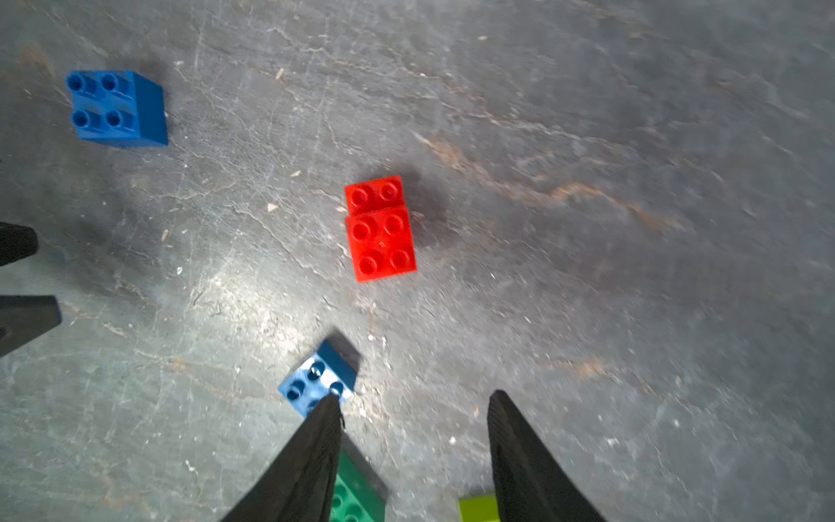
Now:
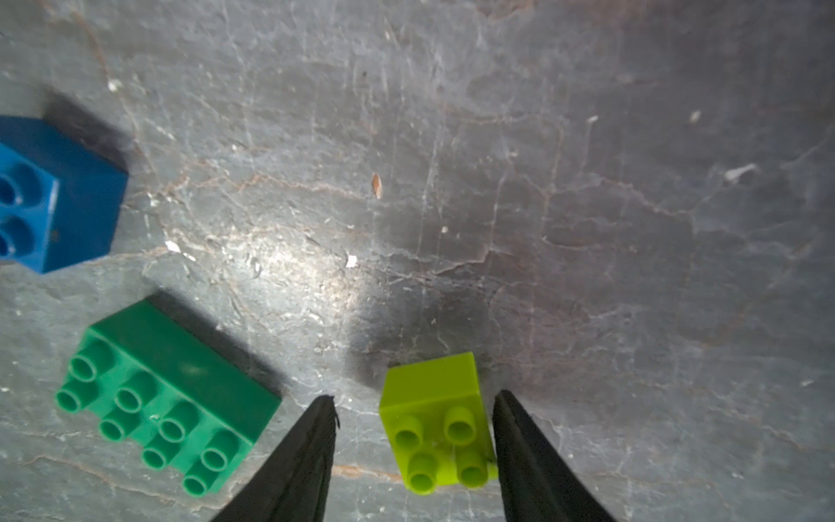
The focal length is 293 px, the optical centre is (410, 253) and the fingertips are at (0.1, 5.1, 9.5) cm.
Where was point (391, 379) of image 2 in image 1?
[459, 510]
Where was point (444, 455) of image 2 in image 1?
out of view
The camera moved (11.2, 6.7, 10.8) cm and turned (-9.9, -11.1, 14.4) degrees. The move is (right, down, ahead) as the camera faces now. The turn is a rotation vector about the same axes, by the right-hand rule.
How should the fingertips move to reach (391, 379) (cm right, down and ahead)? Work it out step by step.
Same point in image 1: (459, 510)
Lens distortion: small
With the camera's turn undone = (459, 510) rotated by (9.9, 11.1, -14.4) degrees = (564, 421)
Shift in x = 564 - 391 = 173 px
Pixels from centre = 564 - 410 = 154 px
Depth = (focal length × move right - pixels from centre × move ahead) / shift = (293 × 11.2 - 154 × 10.8) / 173 = (3281.6 - 1663.2) / 173 = 1618.4 / 173 = 9.4 cm
Right of the camera ≈ -0.6 cm
Down from the camera ≈ 3.8 cm
From the fingertips = (right, down, depth) - fingertips = (-0.6, 3.8, 9.4) - (0.1, 5.1, 9.5) = (-0.7, -1.3, -0.1) cm
Between the fingers? maybe
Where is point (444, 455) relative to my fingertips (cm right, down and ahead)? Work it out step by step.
Same point in image 1: out of view, so can't triangulate
Depth ≈ 8.8 cm
Right of the camera ≈ 1.0 cm
Down from the camera ≈ 5.7 cm
From the fingertips = (right, down, depth) - fingertips = (1.0, 5.7, 8.8) - (0.1, 5.1, 9.5) = (0.9, 0.6, -0.7) cm
Between the fingers? yes
